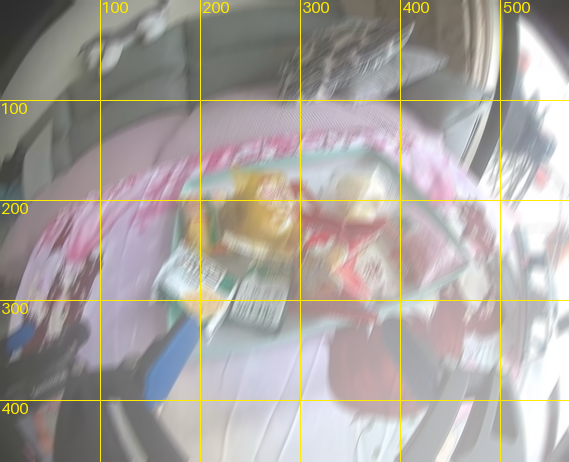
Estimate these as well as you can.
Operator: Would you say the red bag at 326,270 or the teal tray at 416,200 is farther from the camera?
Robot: The teal tray.
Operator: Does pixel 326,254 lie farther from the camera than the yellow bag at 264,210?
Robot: No.
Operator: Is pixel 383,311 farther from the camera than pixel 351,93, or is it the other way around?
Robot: Pixel 351,93.
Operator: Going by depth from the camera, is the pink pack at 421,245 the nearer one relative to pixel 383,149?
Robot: Yes.
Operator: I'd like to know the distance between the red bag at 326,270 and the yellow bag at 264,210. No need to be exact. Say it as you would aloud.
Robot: Seven centimetres.
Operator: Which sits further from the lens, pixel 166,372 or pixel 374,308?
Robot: Pixel 374,308.
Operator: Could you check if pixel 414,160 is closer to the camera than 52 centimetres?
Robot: Yes.
